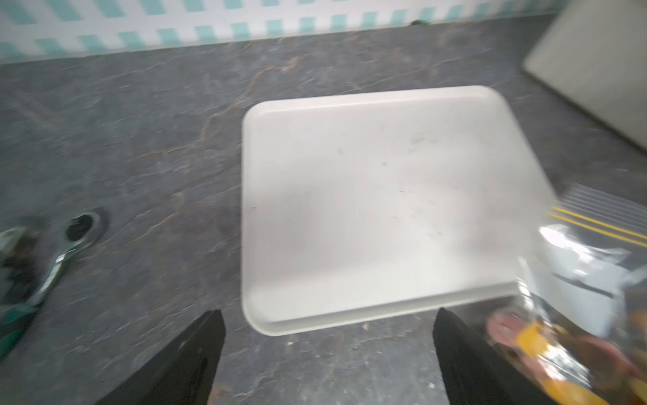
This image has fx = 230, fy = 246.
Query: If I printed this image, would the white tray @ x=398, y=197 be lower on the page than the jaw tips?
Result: No.
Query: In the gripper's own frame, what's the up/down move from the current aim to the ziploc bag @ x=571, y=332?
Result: Down 8.5cm.
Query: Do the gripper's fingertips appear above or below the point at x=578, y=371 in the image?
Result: Above.
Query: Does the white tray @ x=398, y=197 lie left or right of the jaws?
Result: Right.
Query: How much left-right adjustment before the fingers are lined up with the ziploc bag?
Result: Right 19.7cm.
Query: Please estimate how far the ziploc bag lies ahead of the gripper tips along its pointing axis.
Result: Approximately 5.3cm.
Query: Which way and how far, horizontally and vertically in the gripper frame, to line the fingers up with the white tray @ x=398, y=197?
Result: Right 9.0cm and down 4.0cm.
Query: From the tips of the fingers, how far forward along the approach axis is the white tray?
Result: Approximately 18.8cm.
